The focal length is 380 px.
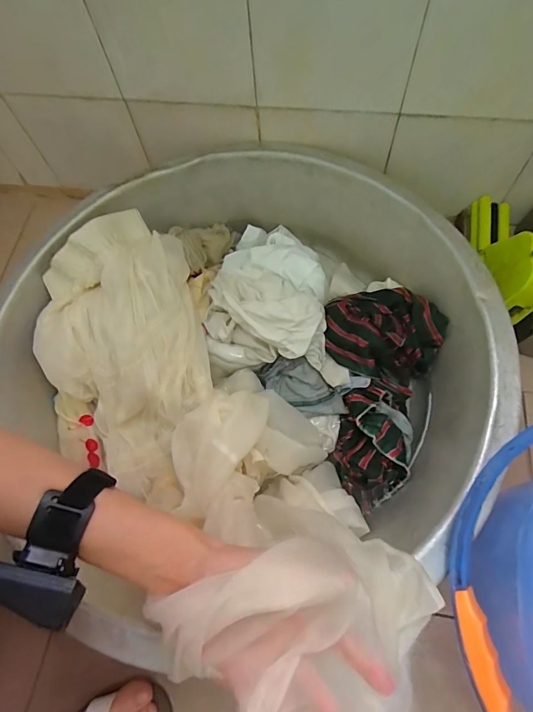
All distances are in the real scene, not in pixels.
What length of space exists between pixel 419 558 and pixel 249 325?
13.11 inches

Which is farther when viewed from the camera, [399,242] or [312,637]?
[399,242]

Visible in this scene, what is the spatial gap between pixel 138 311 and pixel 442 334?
1.333 feet

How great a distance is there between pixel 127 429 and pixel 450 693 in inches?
19.50

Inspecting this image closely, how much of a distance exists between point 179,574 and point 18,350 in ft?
1.343

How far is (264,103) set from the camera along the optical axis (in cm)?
54.9

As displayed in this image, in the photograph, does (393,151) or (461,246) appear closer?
(461,246)

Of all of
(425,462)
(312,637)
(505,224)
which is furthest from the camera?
(505,224)

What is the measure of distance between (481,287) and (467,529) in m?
0.278

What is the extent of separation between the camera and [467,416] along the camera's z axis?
17.05 inches

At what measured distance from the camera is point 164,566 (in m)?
0.290

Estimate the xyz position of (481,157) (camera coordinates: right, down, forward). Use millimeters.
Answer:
(323, -297, 557)

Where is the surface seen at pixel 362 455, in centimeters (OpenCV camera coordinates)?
(11.7, 12.1, 46.9)

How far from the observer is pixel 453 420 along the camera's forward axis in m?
0.454

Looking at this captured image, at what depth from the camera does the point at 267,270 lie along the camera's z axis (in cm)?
57.4

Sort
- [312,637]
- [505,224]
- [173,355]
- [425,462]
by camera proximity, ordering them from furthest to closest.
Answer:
[505,224]
[173,355]
[425,462]
[312,637]

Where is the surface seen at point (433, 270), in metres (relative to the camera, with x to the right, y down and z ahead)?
(0.235, -0.120, 0.529)

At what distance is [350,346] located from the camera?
1.770 ft

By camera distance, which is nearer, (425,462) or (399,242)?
(425,462)

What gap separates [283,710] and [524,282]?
19.62 inches

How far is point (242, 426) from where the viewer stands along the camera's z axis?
1.386 feet

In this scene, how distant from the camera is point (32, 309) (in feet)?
1.806

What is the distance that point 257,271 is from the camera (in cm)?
58.2
